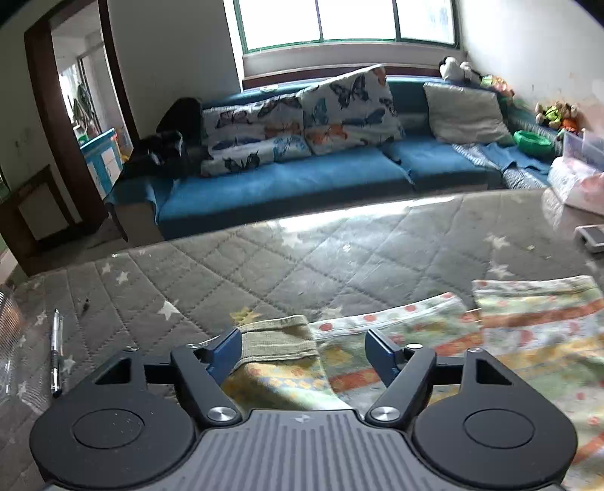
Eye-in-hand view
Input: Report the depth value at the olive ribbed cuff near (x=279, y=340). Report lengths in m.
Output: Around 0.193 meters
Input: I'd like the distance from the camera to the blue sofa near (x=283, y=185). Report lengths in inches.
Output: Around 44.9 inches
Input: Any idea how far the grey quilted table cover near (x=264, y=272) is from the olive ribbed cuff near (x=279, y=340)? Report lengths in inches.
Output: Around 3.8 inches
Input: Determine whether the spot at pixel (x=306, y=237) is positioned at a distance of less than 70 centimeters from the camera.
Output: Yes
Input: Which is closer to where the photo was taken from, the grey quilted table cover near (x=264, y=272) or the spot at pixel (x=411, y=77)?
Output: The grey quilted table cover near (x=264, y=272)
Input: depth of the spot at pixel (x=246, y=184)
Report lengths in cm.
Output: Around 120.4 centimeters
